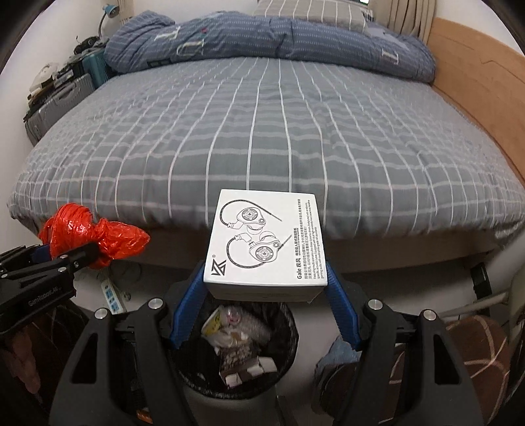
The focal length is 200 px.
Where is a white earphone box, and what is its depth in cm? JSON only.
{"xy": [265, 252], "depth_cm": 11.2}
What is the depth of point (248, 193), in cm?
14.0
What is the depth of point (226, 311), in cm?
52.1
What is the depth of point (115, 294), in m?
0.573
